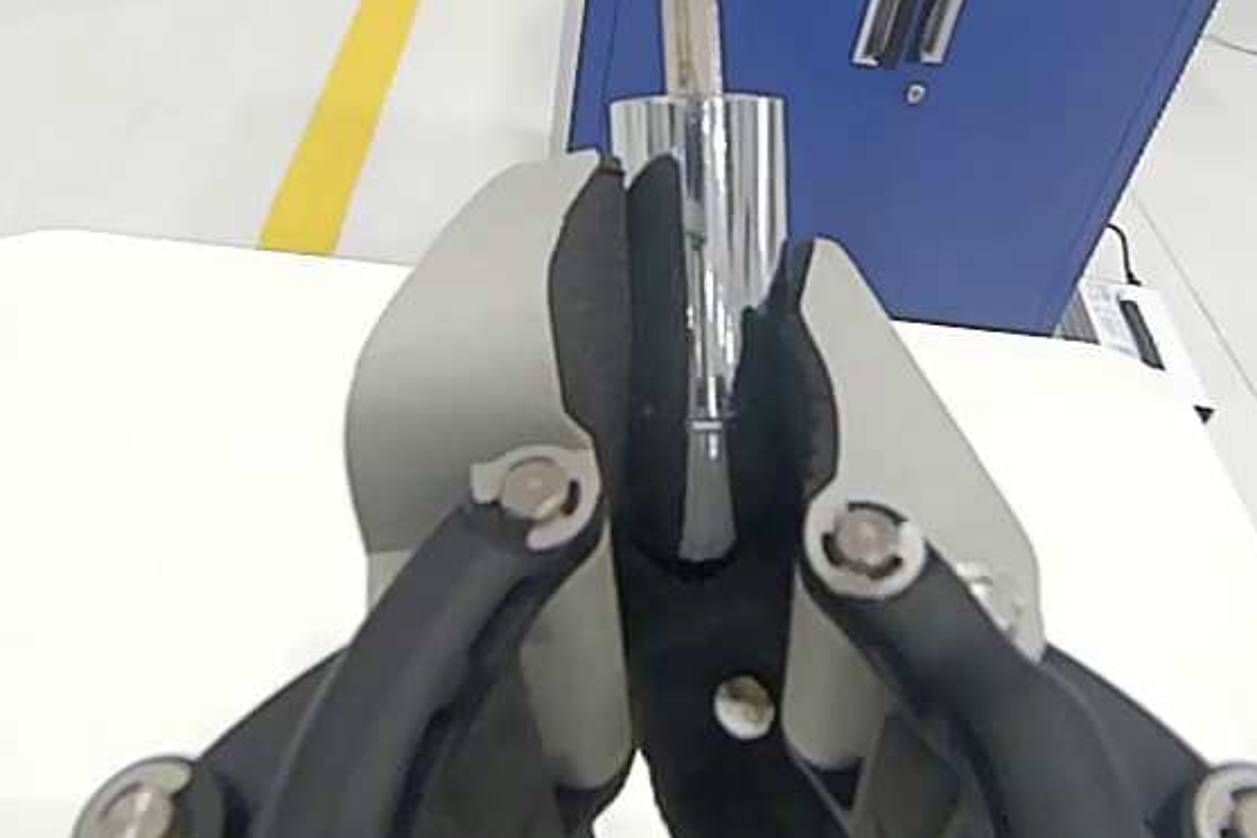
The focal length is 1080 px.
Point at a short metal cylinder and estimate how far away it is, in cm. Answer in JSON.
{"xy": [721, 138], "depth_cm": 11.4}
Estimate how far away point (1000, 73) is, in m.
1.105
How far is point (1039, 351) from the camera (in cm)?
56.0
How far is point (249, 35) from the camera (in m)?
1.806
